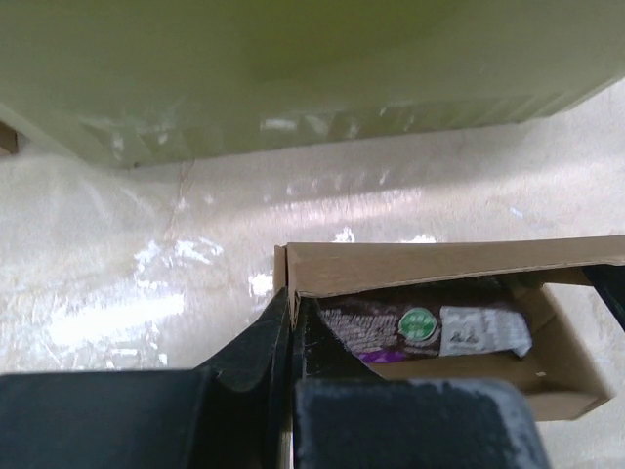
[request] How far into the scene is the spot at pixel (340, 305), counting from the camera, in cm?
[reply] about 17.3 cm
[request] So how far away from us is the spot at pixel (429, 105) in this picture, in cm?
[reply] about 18.2 cm
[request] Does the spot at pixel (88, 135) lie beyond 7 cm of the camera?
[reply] yes
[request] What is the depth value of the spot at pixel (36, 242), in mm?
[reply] about 196 mm
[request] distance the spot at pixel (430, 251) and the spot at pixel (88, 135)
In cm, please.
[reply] about 13.9 cm
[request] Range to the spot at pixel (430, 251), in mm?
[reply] about 117 mm
